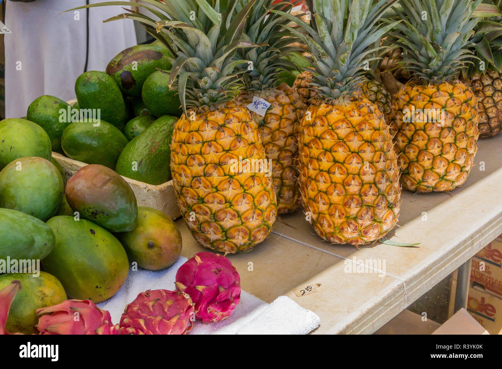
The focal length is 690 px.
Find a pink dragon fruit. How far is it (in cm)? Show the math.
Position in the image: (75, 319)
Opposite edges: (36, 313), (118, 325)
Span in pixels = √((118 - 36)² + (325 - 313)²) = 83 px
Physical span ≈ 10.1 cm
Depth = focal length · physical span / span in pixels = 690 · 10.1 / 83 = 84.0 cm
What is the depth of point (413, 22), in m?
1.172
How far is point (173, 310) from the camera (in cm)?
89.6
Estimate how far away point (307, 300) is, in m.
1.000
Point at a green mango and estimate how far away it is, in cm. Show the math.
Position in the image: (85, 259)
Opposite edges: (51, 218), (115, 293)
Span in pixels = √((115 - 51)² + (293 - 218)²) = 99 px
Physical span ≈ 13.6 cm
Depth = focal length · physical span / span in pixels = 690 · 13.6 / 99 = 94.8 cm
